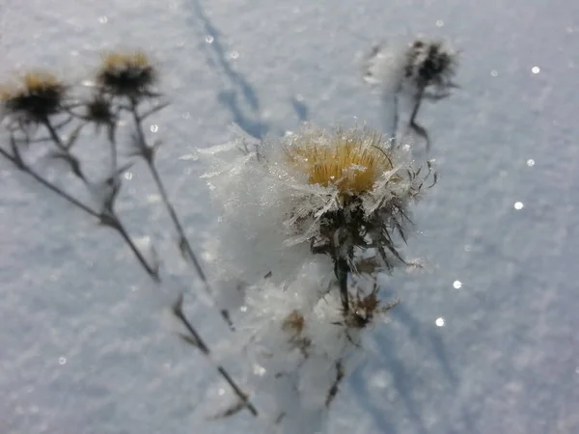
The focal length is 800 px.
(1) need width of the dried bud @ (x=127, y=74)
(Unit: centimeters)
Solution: About 1.6 cm
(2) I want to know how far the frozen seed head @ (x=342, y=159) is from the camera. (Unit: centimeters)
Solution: About 16.1 cm
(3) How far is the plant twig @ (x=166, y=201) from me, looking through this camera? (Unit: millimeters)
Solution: About 241 mm
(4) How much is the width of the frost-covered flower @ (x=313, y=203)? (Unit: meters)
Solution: About 0.041 m
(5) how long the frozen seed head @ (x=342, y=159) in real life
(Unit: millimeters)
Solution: About 21 mm
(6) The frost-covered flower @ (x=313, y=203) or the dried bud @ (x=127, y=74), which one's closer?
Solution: The frost-covered flower
